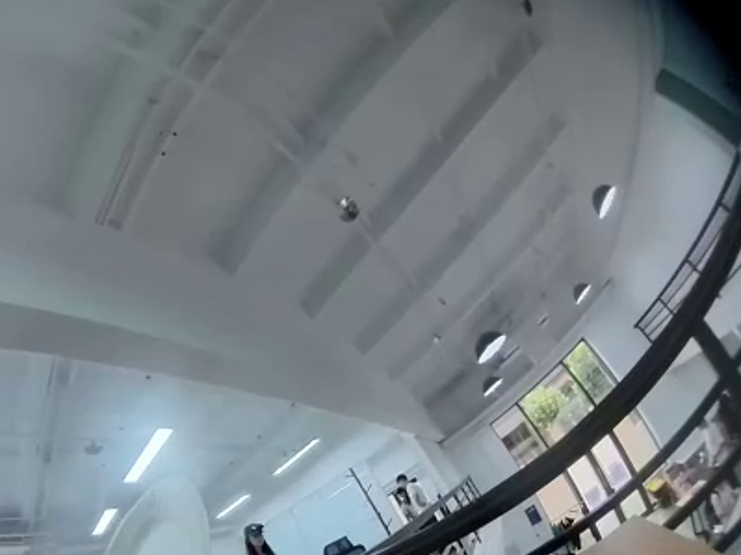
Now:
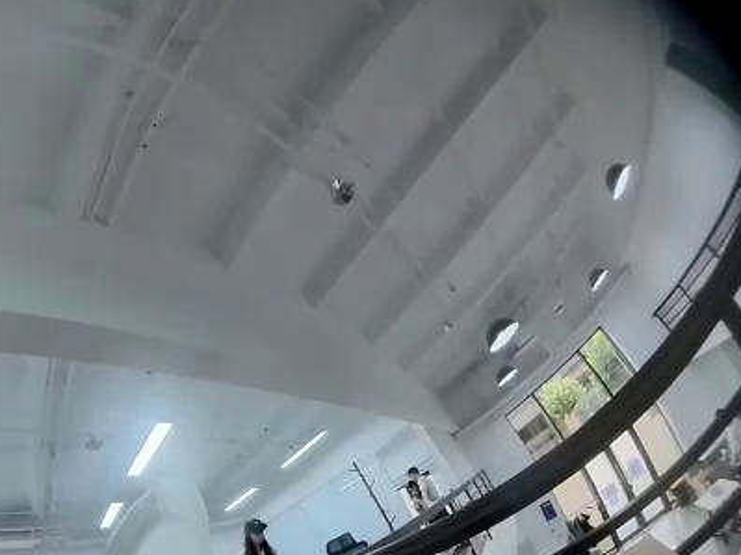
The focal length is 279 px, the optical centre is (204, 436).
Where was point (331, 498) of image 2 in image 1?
[321, 505]
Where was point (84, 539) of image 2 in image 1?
[76, 545]
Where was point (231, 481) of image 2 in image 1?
[224, 488]
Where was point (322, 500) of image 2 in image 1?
[313, 506]
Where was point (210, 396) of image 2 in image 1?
[207, 402]
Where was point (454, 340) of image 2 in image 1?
[441, 352]
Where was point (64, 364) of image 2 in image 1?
[66, 366]
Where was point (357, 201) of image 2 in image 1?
[359, 217]
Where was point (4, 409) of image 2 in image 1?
[1, 411]
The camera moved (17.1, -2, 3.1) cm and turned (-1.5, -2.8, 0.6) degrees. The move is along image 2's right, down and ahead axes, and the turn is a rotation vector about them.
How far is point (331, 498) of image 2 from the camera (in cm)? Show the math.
In image 1: (321, 505)
Lens distortion: too large to triangulate
Estimated depth ≈ 606.0 cm
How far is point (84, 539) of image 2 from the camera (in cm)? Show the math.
In image 1: (76, 545)
Lens distortion: too large to triangulate
Estimated depth ≈ 617.5 cm
